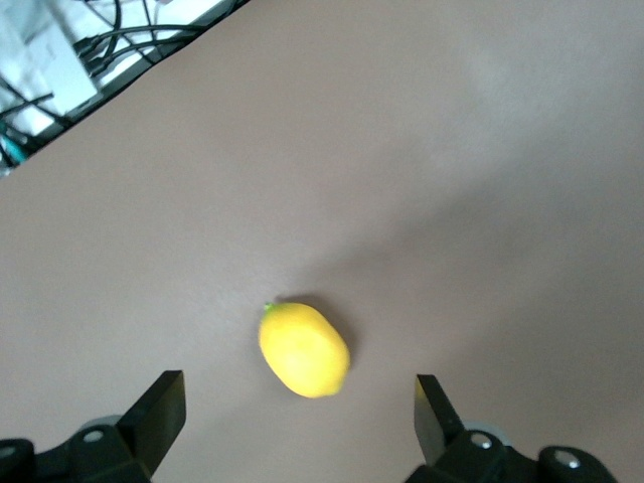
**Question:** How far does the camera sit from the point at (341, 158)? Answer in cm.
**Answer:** 36.1 cm.

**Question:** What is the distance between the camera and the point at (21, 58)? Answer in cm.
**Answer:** 36.9 cm.

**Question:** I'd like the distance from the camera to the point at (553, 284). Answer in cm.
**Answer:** 35.5 cm.

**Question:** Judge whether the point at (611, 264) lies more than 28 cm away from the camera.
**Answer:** Yes.

